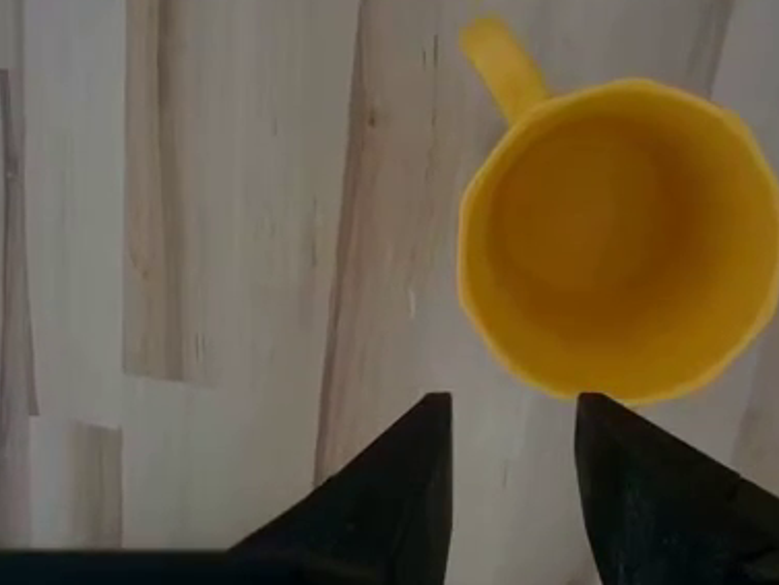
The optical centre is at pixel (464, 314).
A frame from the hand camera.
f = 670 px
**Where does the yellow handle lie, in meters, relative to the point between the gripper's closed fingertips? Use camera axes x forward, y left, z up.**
0.074, -0.002, 0.086

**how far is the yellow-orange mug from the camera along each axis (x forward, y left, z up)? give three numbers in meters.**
0.265, -0.065, 0.041

